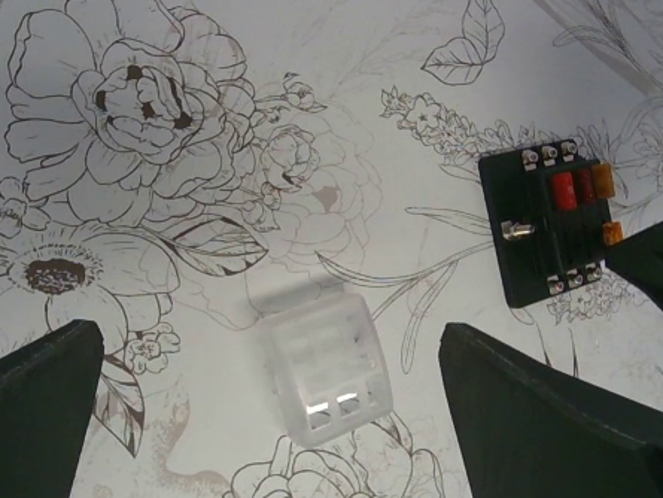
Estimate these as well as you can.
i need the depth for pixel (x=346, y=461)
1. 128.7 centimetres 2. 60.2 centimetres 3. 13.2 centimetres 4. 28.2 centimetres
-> 4
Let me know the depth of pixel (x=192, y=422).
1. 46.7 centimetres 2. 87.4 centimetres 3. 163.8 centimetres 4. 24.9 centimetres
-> 4
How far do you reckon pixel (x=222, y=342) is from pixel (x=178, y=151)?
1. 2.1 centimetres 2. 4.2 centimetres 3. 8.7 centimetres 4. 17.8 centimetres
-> 3
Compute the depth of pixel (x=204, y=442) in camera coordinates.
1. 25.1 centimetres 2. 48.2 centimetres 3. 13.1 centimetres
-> 1
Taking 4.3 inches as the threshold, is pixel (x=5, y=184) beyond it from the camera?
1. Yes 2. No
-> 1
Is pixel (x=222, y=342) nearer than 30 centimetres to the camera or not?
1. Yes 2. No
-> 1
